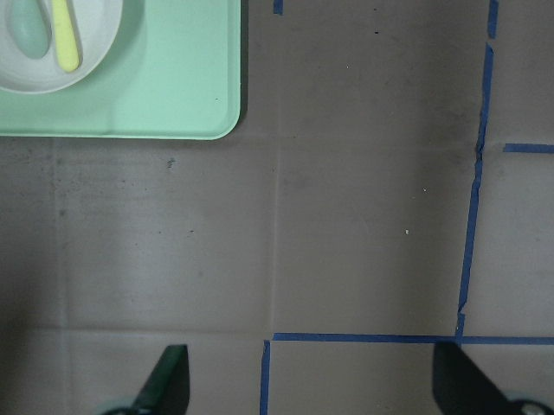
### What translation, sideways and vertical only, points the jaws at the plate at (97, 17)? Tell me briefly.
To point right at the plate at (97, 17), I need to shift 20.9cm left and 23.7cm up.

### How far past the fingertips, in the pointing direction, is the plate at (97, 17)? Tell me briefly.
Looking down the gripper's axis, the fingertips are behind the plate at (97, 17) by 29.3cm.

